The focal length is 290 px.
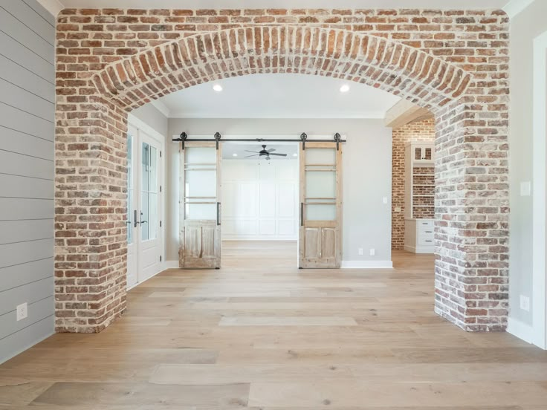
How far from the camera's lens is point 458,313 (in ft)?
8.89

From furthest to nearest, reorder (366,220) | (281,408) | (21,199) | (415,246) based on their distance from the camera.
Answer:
1. (415,246)
2. (366,220)
3. (21,199)
4. (281,408)

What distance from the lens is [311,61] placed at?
281 cm

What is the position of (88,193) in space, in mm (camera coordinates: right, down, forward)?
(-1672, -104, 2615)

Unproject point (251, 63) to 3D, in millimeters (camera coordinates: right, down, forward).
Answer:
(-215, -1390, 2848)

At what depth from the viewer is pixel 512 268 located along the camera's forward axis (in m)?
2.58

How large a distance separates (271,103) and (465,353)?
4.26m

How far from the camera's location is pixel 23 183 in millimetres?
2262

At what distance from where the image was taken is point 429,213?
7.41m

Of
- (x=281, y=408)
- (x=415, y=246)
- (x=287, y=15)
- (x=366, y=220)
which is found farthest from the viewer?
(x=415, y=246)

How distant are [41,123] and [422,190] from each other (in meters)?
7.60

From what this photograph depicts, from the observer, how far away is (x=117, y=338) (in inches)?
98.3

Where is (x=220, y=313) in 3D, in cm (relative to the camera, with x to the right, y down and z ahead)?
(-57, 115, 310)

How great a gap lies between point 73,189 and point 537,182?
3.94 m

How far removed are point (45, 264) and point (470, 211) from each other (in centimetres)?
378

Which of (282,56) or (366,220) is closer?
(282,56)

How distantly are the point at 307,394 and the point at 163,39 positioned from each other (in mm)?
3045

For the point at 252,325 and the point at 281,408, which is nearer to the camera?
the point at 281,408

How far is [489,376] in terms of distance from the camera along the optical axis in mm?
1937

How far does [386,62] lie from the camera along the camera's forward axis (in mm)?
2660

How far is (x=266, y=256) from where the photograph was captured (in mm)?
6625

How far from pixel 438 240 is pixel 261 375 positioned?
223 cm

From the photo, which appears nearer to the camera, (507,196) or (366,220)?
(507,196)
